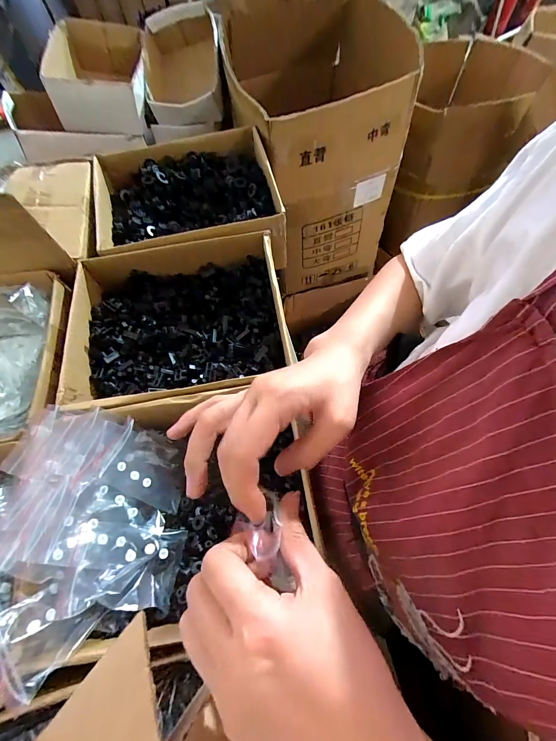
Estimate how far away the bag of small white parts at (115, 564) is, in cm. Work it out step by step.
Endpoints: (59, 548), (183, 548)
Real size ~ 13.4 cm
Size in pixels = 183 - 59 = 124 px
Focal length ~ 320 px
Depth = focal length * real size / size in pixels = 320 * 13.4 / 124 = 34.6 cm
